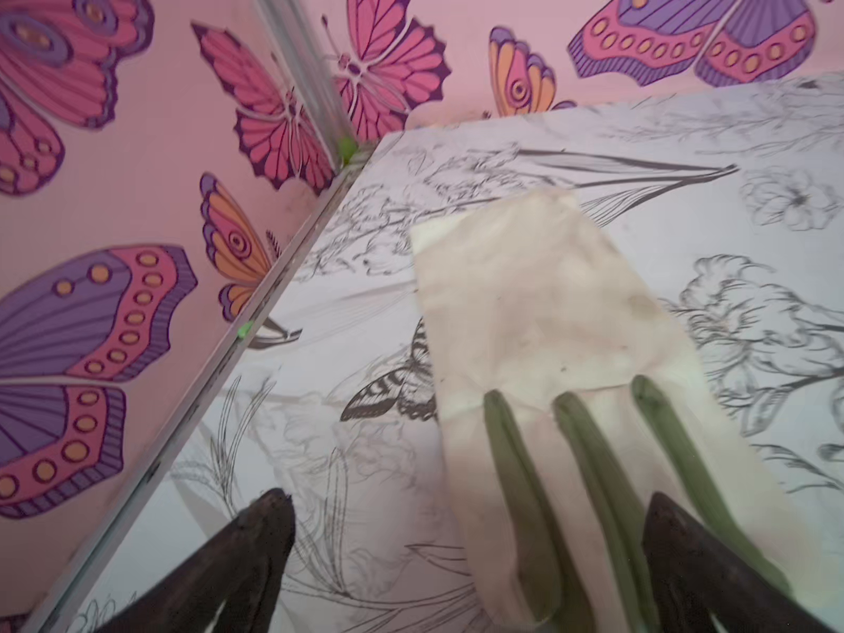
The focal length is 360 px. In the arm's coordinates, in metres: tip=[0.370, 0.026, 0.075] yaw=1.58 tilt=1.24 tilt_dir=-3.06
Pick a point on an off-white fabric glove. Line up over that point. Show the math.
Off-white fabric glove: pixel (566, 363)
Going straight down, the gripper lands at: (495, 556)
Offset right in the picture ≈ 0.040 m
Offset up in the picture ≈ 0.072 m
Picture right, in the arm's axes = (cos(yaw), sin(yaw)) = (cos(1.58), sin(1.58)) = (-0.009, 1.000)
Picture up, in the arm's axes = (-sin(yaw), cos(yaw)) = (-1.000, -0.009)
Move = offset right × picture right + offset up × picture up = 0.040 × (-0.009, 1.000) + 0.072 × (-1.000, -0.009) = (-0.072, 0.039) m
New position = tip + move = (0.370, 0.026) + (-0.072, 0.039) = (0.298, 0.065) m
Distance to move = √((-0.072)² + 0.039²) = 0.082 m
Lined up before the move (within 0.02 m)? 0.082 ≥ 0.02, so no
